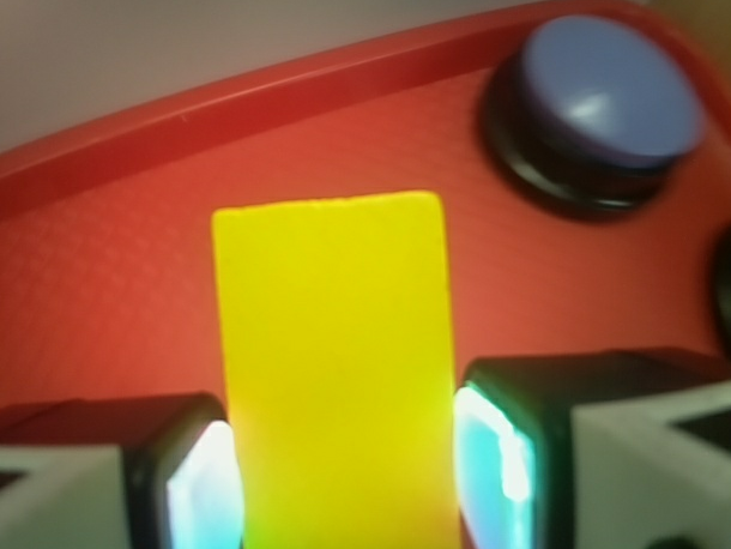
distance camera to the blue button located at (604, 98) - 13 centimetres
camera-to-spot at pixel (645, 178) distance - 14 centimetres
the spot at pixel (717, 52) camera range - 19 centimetres
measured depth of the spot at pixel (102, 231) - 14 centimetres
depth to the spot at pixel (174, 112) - 14 centimetres
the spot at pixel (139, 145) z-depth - 14 centimetres
